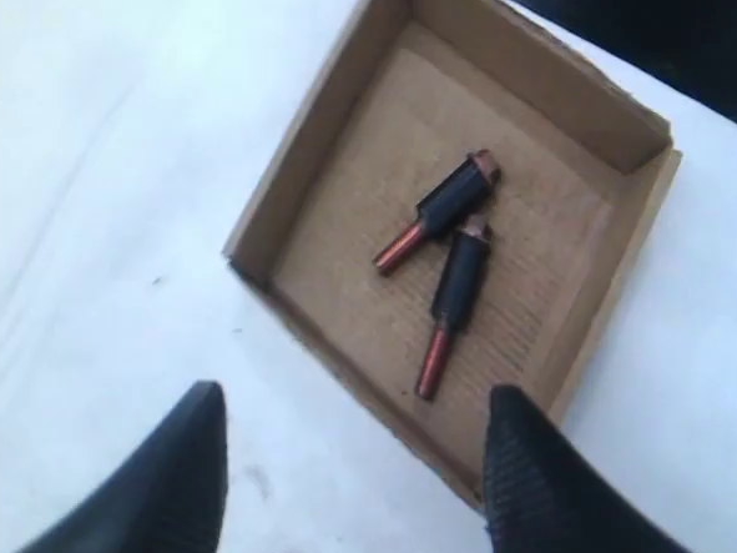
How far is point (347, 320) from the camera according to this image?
0.312 meters

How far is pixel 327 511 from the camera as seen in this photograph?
315mm

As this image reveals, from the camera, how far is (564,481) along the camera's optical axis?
9.5 centimetres

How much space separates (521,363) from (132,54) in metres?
0.257

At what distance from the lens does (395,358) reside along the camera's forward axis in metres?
0.311

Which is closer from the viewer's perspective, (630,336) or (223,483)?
(223,483)

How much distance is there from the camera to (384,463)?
1.032 feet

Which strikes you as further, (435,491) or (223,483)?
(435,491)

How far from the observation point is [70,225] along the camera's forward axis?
0.334m

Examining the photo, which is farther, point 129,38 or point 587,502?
point 129,38

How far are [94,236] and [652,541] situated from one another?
12.33 inches

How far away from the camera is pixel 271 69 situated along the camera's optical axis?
0.326 m

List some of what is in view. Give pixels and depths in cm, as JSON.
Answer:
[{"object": "box", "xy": [338, 156], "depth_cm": 32.1}, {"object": "black sleeve", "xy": [462, 272], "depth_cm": 29.6}, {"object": "copper bolt", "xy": [400, 244], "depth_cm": 30.8}]

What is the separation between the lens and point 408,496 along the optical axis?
0.313 m

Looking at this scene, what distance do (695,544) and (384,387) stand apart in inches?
6.05

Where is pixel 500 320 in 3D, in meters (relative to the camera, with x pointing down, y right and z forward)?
(0.021, 0.065, 0.311)

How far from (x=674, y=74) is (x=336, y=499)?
258 mm

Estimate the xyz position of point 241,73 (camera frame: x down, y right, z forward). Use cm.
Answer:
(-10.7, -6.7, 32.7)
